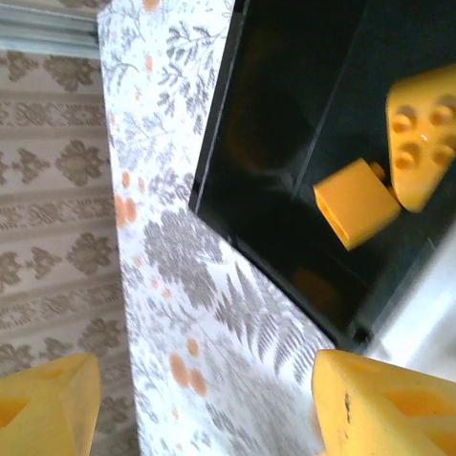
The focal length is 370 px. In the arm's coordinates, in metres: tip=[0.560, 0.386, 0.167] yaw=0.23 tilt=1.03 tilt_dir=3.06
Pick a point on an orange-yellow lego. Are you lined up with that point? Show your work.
Orange-yellow lego: at (431, 106)
Where the gripper would land, going straight down: (371, 308)
Error right in the picture ~ -0.011 m (measured parallel to the ground, though from here the point appears right of the landing spot)
Error up in the picture ~ 0.072 m
Picture right, in the arm's axes = (cos(yaw), sin(yaw)) = (cos(0.23), sin(0.23)) = (0.974, 0.228)
Picture up, in the arm's axes = (-sin(yaw), cos(yaw)) = (-0.228, 0.974)
Move = error right * picture right + error up * picture up = -0.011 * (0.974, 0.228) + 0.072 * (-0.228, 0.974) = (-0.027, 0.068) m
Goal = tip + move = (0.560, 0.386) + (-0.027, 0.068) = (0.533, 0.454) m
Distance to move = sqrt((-0.027)**2 + 0.068**2) = 0.073 m
Lined up (within 0.02 m)? 0.073 >= 0.02, so no
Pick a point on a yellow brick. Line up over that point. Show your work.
Yellow brick: at (355, 202)
Where the gripper would land, going straight down: (371, 308)
Error right in the picture ~ -0.043 m
Error up in the picture ~ 0.030 m
Picture right, in the arm's axes = (cos(yaw), sin(yaw)) = (cos(0.23), sin(0.23)) = (0.974, 0.228)
Picture up, in the arm's axes = (-sin(yaw), cos(yaw)) = (-0.228, 0.974)
Move = error right * picture right + error up * picture up = -0.043 * (0.974, 0.228) + 0.030 * (-0.228, 0.974) = (-0.049, 0.019) m
Goal = tip + move = (0.560, 0.386) + (-0.049, 0.019) = (0.511, 0.405) m
Distance to move = sqrt((-0.049)**2 + 0.019**2) = 0.053 m
Lined up before moving (within 0.02 m)? 0.053 >= 0.02, so no
